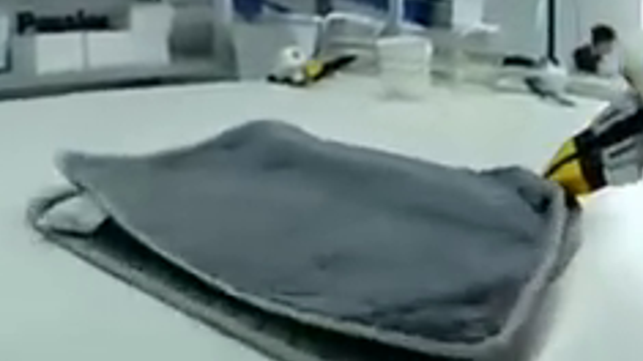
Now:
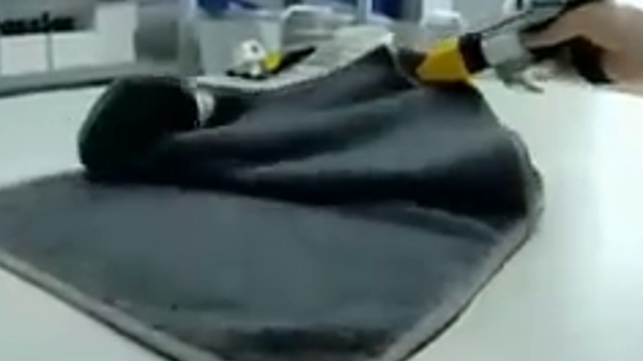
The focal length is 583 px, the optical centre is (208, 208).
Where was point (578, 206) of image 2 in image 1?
[621, 219]
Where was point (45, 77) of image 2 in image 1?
[81, 76]
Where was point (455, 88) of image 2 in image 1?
moved
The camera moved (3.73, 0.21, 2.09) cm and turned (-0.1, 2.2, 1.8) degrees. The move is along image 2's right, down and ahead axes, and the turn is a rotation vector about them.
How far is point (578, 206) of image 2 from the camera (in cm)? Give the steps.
In image 1: (621, 219)
Lens distortion: too large to triangulate
Estimated depth ≈ 40.5 cm
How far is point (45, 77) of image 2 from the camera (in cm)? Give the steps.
In image 1: (81, 76)
Lens distortion: too large to triangulate
Estimated depth ≈ 228.8 cm
